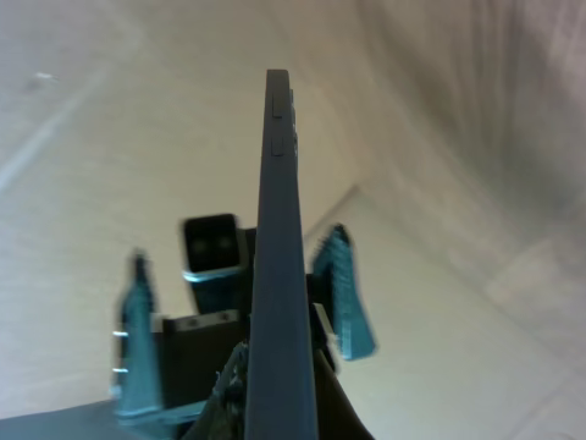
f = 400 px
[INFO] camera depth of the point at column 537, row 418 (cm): 79
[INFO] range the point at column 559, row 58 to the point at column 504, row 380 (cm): 81
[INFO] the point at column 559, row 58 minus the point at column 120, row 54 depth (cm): -18
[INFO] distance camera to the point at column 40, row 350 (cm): 62
